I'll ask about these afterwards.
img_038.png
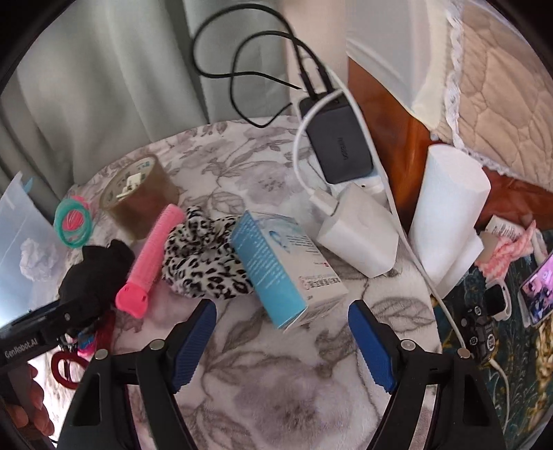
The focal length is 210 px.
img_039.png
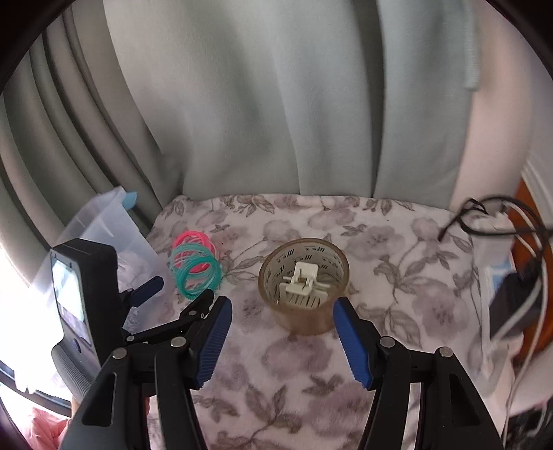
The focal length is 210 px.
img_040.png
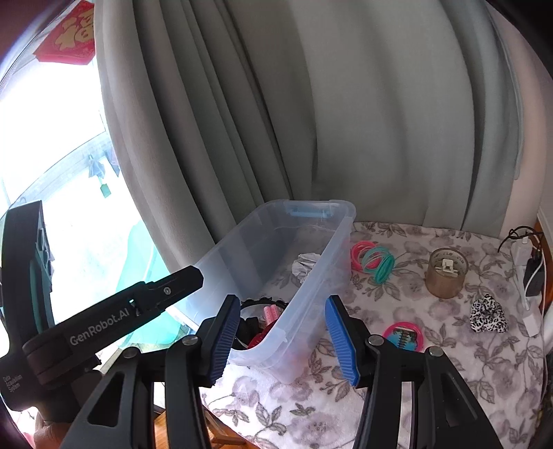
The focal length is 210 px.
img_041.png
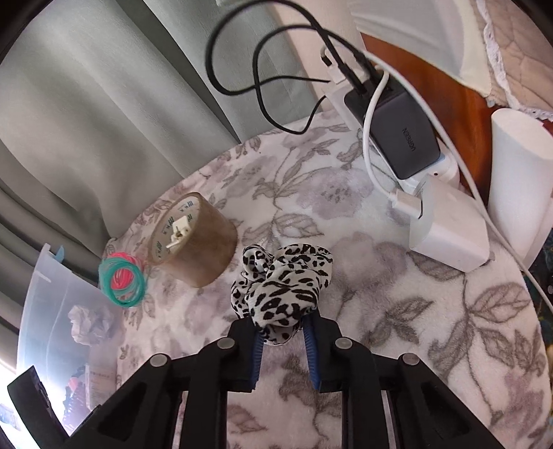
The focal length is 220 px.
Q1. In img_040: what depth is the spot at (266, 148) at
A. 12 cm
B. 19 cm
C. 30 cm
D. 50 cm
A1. D

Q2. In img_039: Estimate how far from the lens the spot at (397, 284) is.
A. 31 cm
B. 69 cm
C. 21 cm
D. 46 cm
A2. C

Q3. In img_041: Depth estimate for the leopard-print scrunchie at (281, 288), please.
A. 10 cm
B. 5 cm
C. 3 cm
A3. A

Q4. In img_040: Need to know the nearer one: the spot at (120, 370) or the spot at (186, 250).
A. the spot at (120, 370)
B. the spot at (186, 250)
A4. A

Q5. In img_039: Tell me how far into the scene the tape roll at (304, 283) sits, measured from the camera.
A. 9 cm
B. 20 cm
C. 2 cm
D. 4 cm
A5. B

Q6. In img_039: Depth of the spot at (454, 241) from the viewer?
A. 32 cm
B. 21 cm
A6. B

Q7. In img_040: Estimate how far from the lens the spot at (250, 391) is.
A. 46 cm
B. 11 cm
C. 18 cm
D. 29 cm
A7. D

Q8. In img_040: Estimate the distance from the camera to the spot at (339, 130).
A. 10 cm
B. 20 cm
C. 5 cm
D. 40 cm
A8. D

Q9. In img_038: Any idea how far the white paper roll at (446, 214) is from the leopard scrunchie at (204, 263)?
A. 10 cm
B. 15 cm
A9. B

